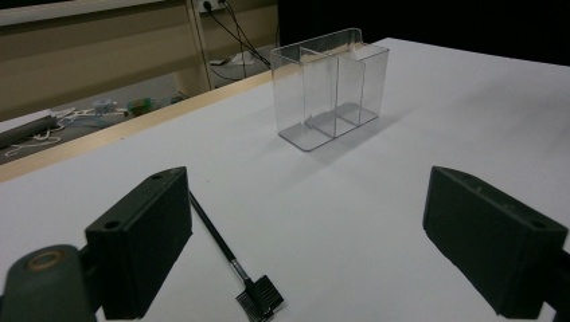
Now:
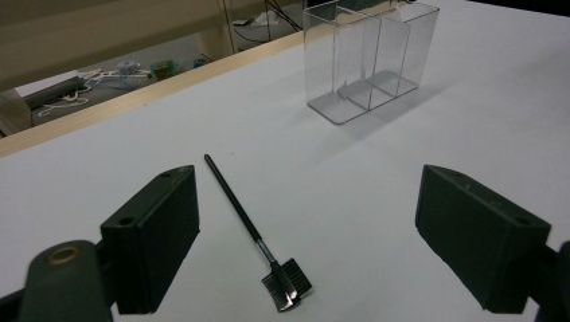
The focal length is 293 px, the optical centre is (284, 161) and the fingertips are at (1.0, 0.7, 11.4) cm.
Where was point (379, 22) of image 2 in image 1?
[337, 60]
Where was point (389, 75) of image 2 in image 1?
[352, 107]
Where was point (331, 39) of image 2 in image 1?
[296, 76]
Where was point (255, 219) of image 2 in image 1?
[229, 241]
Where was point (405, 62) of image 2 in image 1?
[364, 95]
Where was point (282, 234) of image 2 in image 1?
[256, 253]
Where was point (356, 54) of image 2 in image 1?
[319, 88]
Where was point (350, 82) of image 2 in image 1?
[316, 114]
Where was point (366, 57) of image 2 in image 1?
[328, 91]
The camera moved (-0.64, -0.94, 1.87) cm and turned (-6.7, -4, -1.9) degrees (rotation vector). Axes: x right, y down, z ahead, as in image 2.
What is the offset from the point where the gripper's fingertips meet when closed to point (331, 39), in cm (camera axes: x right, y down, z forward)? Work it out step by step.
Match in image 1: (296, 76)
Lens distortion: small
Corrected for the turn = (296, 76) rotated by (6.7, 4, 1.9) degrees = (321, 38)
Disparity in x = 321 - 331 = -10 px
Pixels from centre = 321 - 284 = 37 px
Depth = (focal length * move right - pixels from centre * move ahead) / disparity = (293 * (-0.64) - 37 * 1.87) / (-10) = (-187.52 - 69.19) / (-10) = -256.71 / (-10) = 25.7 cm
Right of the camera = (x - centre x) * depth / focal length = (331 - 284) * 25.7 / 293 = 4.1 cm
Down from the camera = (y - centre y) * depth / focal length = (39 - 161) * 25.7 / 293 = -10.7 cm
Offset = (right, down, depth) - fingertips = (4.1, -10.7, 25.7) - (1.0, 0.7, 11.4) = (3.1, -11.4, 14.3) cm
Would the fingertips close on that exact spot? no
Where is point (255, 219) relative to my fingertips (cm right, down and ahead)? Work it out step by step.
Match in image 1: (229, 241)
Lens distortion: small
Corrected for the turn = (229, 241) rotated by (6.7, 4, 1.9) degrees = (249, 203)
Disparity in y = 203 - 219 = -16 px
Pixels from centre = 203 - 161 = 42 px
Depth = (focal length * move down - pixels from centre * move ahead) / disparity = (293 * (-0.94) - 42 * 1.87) / (-16) = (-275.42 - 78.54) / (-16) = -353.96 / (-16) = 22.1 cm
Right of the camera = (x - centre x) * depth / focal length = (255 - 284) * 22.1 / 293 = -2.2 cm
Down from the camera = (y - centre y) * depth / focal length = (219 - 161) * 22.1 / 293 = 4.4 cm
Offset = (right, down, depth) - fingertips = (-2.2, 4.4, 22.1) - (1.0, 0.7, 11.4) = (-3.2, 3.7, 10.7) cm
Would the fingertips close on that exact spot? no
